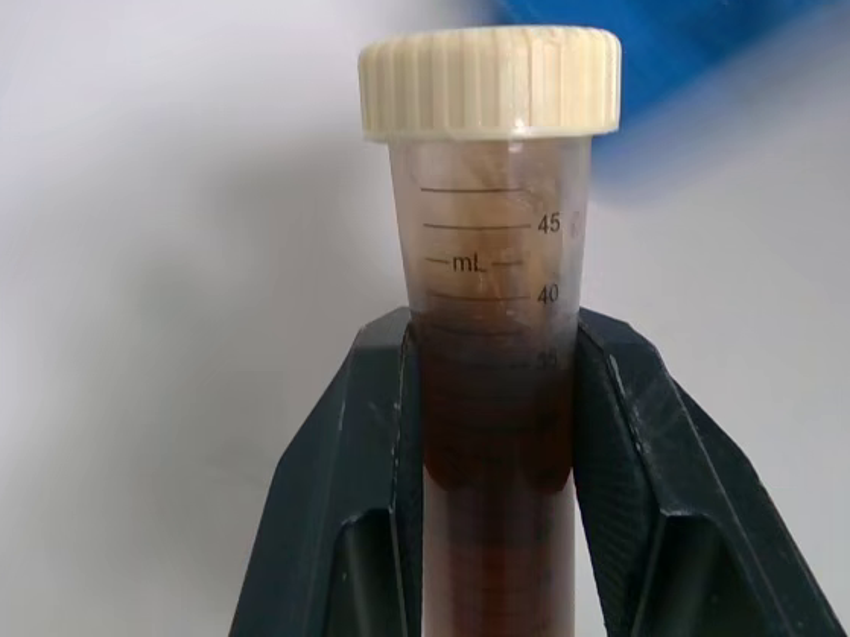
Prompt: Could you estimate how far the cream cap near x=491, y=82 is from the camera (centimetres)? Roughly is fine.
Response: 7

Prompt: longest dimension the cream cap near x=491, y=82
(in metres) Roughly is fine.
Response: 0.03

